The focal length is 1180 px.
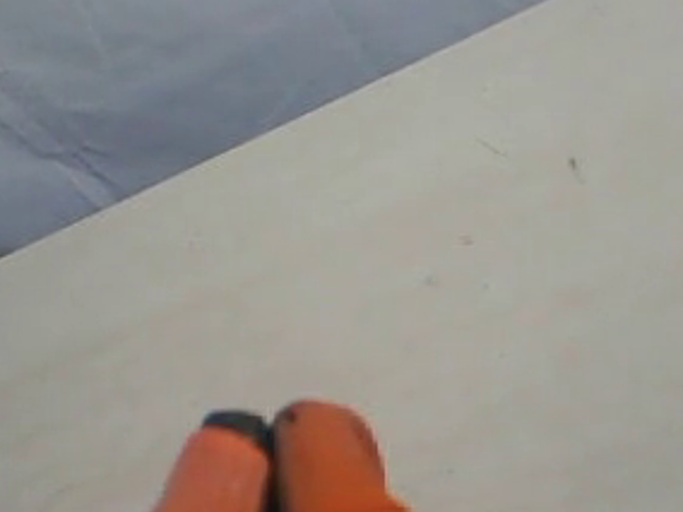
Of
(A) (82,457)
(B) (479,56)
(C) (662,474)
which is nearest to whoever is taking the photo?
(C) (662,474)

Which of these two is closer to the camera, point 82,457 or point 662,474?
point 662,474

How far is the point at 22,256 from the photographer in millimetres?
794

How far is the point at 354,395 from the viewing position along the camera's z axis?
47.8 centimetres

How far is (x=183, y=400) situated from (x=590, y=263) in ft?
0.643

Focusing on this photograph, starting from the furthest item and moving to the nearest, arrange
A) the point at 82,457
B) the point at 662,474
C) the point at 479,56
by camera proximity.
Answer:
1. the point at 479,56
2. the point at 82,457
3. the point at 662,474

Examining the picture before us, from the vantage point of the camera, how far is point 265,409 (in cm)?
50.3

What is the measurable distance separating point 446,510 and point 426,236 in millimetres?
163

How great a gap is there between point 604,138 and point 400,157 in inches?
4.81

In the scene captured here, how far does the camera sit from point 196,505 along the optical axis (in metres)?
0.094

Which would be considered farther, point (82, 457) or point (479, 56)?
point (479, 56)

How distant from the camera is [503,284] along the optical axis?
482 mm

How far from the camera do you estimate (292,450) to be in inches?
4.12

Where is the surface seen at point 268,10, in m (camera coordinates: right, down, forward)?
(-0.049, -0.164, 0.780)

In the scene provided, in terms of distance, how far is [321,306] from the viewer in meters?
0.543

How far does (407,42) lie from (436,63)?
11.6cm

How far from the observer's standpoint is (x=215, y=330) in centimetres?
57.8

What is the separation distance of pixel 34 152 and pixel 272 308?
38.7 centimetres

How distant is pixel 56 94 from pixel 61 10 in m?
0.071

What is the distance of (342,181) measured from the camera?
626mm

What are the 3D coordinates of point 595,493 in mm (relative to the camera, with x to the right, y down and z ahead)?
(78, 73, 378)

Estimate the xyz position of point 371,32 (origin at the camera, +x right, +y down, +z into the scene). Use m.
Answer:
(0.020, -0.149, 0.781)
